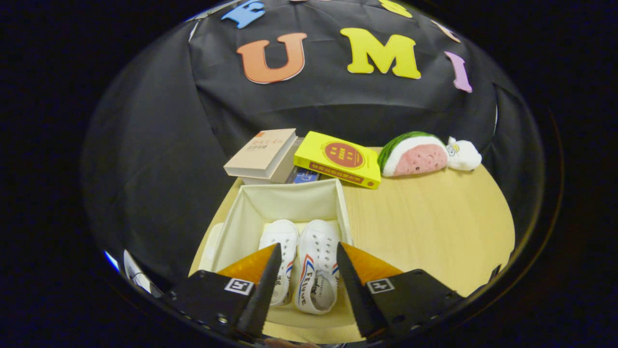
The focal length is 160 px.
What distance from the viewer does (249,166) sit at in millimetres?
398

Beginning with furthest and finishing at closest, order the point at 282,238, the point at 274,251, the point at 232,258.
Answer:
the point at 282,238 > the point at 232,258 > the point at 274,251

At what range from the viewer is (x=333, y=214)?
33.5 centimetres

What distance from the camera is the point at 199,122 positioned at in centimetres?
56.8

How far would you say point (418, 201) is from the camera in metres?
0.383

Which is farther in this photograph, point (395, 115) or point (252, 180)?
point (395, 115)

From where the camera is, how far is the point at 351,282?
8.2 centimetres

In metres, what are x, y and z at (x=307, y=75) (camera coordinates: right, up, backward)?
(-0.025, 0.474, -0.495)

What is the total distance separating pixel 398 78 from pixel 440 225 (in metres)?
0.663

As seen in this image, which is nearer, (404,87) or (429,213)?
(429,213)

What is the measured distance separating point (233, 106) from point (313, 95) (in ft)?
1.222

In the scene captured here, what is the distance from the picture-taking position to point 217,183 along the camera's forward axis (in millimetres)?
728

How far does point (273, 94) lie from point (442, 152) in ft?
2.359

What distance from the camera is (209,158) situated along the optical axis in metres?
0.666

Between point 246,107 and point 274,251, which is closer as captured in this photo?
point 274,251

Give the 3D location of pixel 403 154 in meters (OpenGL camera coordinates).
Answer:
(0.280, 0.083, -0.422)

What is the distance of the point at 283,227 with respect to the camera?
12.66 inches

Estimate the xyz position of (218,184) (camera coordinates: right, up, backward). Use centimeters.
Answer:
(-52.0, -4.3, -74.2)

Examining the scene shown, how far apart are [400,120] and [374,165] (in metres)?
0.355

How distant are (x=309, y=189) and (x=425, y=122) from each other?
727 millimetres

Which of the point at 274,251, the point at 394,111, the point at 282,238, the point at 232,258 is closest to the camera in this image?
the point at 274,251

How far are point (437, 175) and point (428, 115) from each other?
368 mm

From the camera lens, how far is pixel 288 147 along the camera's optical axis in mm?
507
